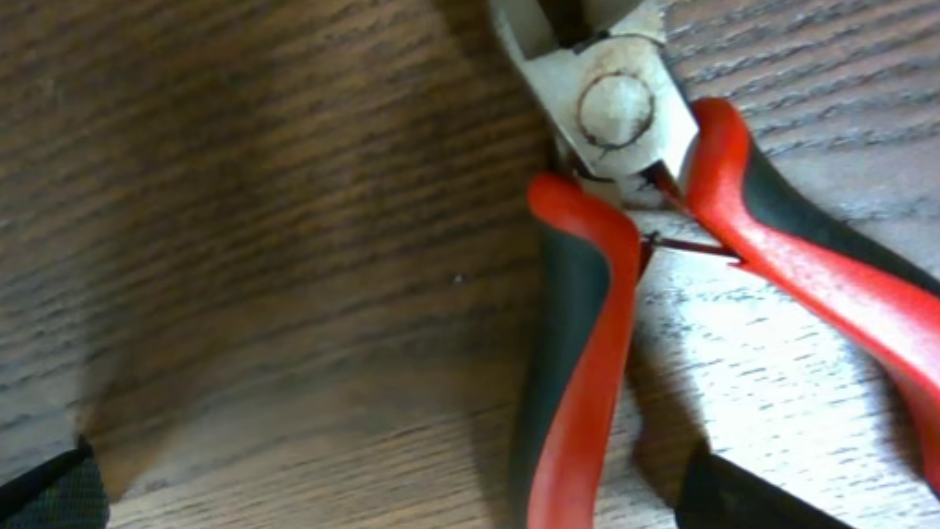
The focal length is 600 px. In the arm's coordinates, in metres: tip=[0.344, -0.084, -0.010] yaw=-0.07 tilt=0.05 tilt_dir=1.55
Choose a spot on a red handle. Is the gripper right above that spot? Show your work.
Red handle: at (857, 283)
Spot straight below the gripper: (384, 476)
Error right in the picture ≈ 0.057 m
Error up in the picture ≈ 0.039 m
Picture right, in the arm's axes = (cos(yaw), sin(yaw)) = (cos(-0.07), sin(-0.07)) = (0.998, -0.070)
Picture up, in the arm's axes = (-sin(yaw), cos(yaw)) = (0.070, 0.998)
Move = error right × picture right + error up × picture up = 0.057 × (0.998, -0.070) + 0.039 × (0.070, 0.998) = (0.060, 0.035) m
Goal = tip + move = (0.344, -0.084) + (0.060, 0.035) = (0.404, -0.049) m
Distance to move = √(0.060² + 0.035²) = 0.069 m
Lined up (within 0.02 m)? 0.069 ≥ 0.02, so no
